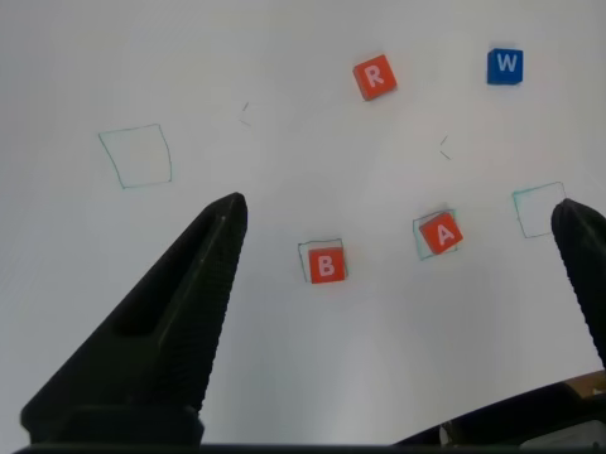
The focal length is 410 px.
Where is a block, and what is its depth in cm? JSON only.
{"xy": [374, 75], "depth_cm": 36.2}
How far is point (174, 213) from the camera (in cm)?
35.5
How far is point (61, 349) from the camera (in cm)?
34.4
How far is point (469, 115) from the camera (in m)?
0.396
